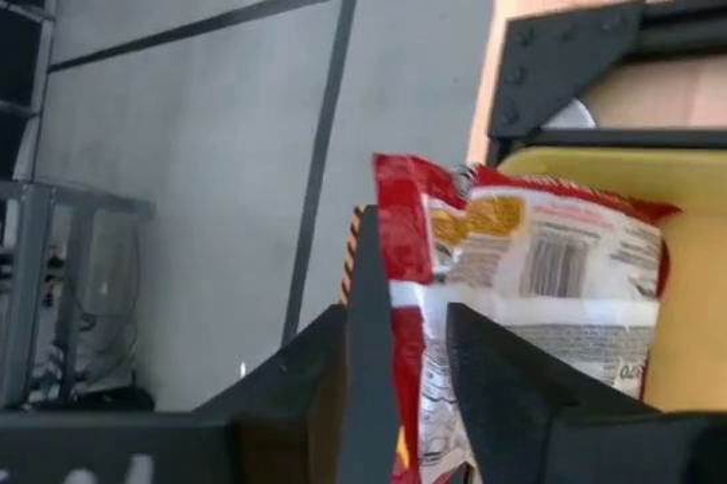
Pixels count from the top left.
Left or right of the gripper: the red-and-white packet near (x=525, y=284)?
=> right
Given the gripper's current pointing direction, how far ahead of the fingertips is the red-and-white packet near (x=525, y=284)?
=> approx. 3.5 centimeters
